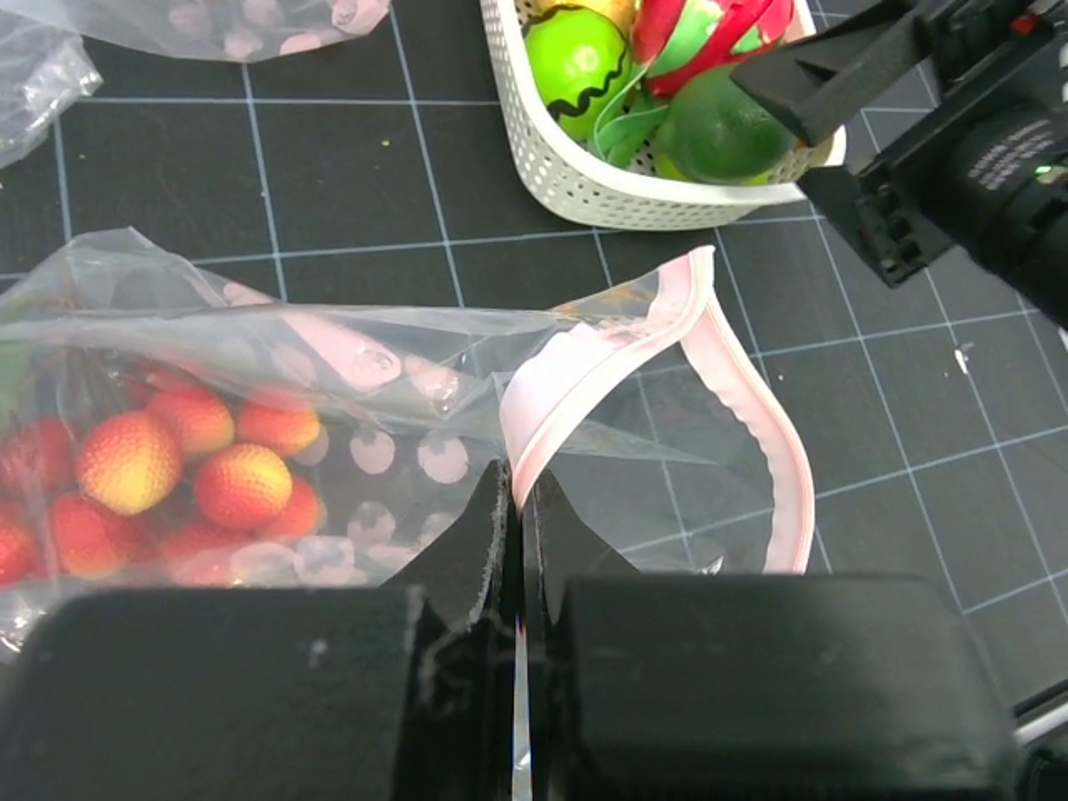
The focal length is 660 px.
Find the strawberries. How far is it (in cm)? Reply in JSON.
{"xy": [159, 484], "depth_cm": 31.0}
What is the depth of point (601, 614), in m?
0.036
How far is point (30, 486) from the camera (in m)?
0.296
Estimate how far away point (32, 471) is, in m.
0.298
